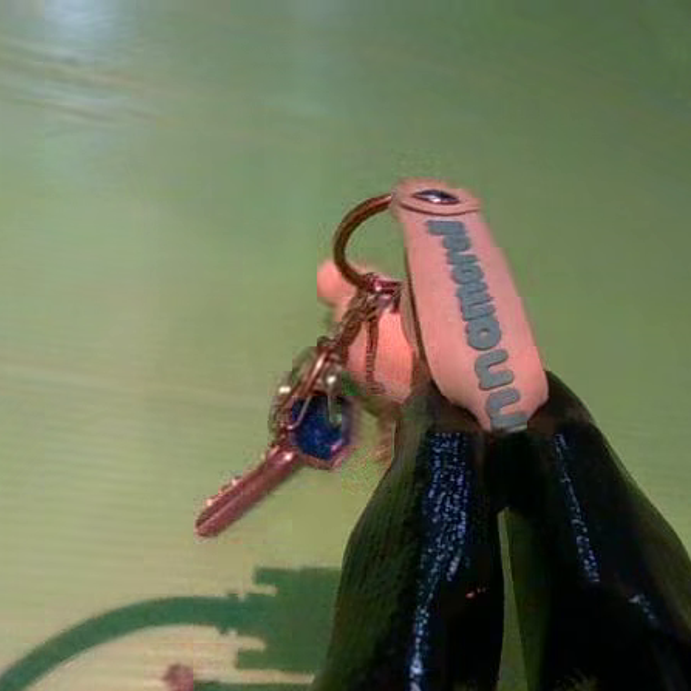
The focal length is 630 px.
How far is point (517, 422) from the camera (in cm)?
8.2
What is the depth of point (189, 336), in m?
0.17
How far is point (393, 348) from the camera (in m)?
0.14
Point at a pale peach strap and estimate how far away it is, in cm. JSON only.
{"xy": [476, 339], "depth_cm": 8.9}
